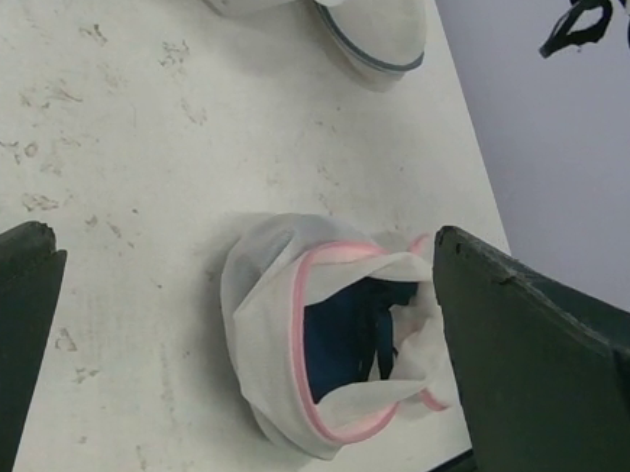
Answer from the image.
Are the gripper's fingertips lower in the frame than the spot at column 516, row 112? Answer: yes
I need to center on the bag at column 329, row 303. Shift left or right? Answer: right
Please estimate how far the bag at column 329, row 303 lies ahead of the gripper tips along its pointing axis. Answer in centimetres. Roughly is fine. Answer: approx. 12 centimetres
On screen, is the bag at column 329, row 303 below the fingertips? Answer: yes
